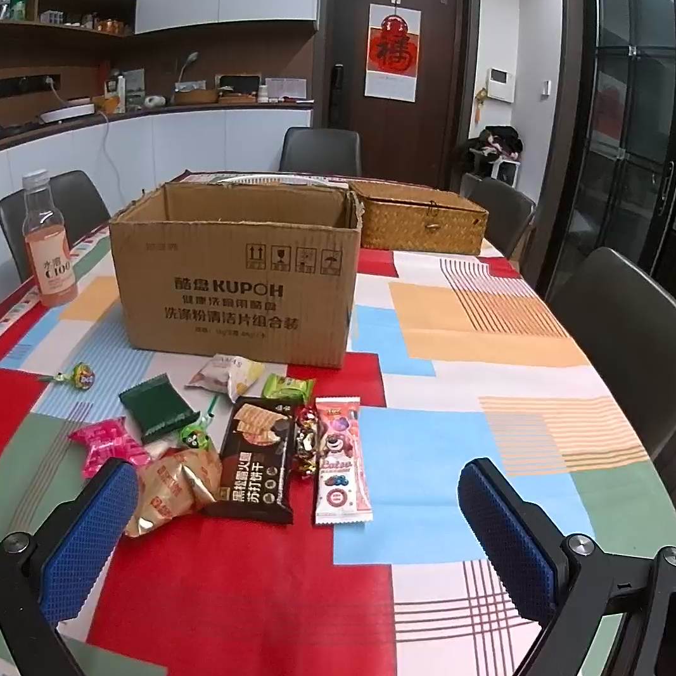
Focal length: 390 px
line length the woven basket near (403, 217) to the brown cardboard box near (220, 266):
43.4 cm
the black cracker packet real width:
5.5 cm
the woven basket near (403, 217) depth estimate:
65.1 cm
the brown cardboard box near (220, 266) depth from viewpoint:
33.7 cm
